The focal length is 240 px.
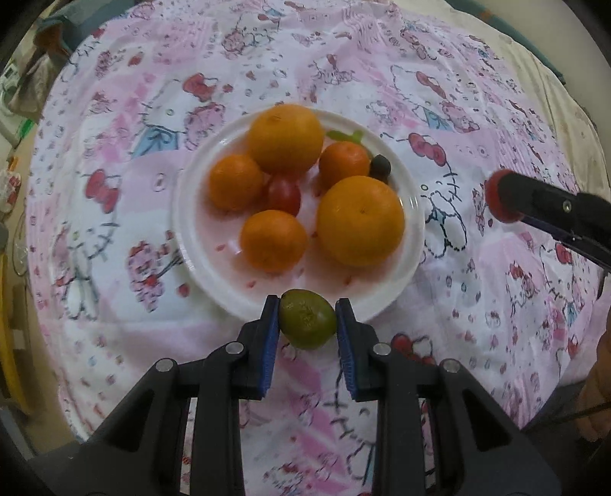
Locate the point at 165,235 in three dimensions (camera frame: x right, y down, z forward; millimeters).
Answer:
(-109, -8, 159)

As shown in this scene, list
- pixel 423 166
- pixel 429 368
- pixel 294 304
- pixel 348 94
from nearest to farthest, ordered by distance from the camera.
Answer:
pixel 429 368, pixel 294 304, pixel 423 166, pixel 348 94

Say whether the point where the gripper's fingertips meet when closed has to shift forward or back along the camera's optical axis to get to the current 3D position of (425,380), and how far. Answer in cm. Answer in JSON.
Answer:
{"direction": "back", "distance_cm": 7.0}

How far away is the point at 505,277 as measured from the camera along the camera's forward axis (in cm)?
18.7

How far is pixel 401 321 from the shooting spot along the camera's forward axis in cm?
17.4

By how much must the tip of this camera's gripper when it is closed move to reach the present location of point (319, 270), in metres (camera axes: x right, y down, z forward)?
(0.010, -0.016, 0.048)

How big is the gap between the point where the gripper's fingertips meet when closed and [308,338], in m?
0.028

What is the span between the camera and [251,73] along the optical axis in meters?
0.211

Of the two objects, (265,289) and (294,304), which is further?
(265,289)

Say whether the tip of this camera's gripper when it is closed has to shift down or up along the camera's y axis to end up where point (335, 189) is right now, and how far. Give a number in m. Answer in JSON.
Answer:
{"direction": "up", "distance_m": 0.073}

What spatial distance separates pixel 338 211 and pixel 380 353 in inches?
3.80

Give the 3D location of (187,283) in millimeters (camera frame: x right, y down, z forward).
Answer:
(-87, 28, 155)

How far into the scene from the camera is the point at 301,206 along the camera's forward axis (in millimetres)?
194

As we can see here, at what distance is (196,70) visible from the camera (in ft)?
0.706

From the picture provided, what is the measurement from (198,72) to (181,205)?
0.670 ft

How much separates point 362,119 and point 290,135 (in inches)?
4.41

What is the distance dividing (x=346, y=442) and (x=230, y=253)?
17.3 cm

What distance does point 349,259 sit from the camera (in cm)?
15.6

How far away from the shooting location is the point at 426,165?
8.27 inches

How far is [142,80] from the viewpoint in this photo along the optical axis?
7.75 inches

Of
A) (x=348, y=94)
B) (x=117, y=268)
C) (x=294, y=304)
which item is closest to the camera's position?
(x=294, y=304)

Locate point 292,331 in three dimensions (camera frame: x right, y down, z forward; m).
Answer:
(-0.007, 0.040, 0.104)

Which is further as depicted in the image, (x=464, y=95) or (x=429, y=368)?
(x=464, y=95)

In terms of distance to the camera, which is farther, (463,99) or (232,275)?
(463,99)

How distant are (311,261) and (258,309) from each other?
57mm

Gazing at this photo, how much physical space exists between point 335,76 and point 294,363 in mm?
312

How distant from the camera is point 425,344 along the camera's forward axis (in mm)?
168
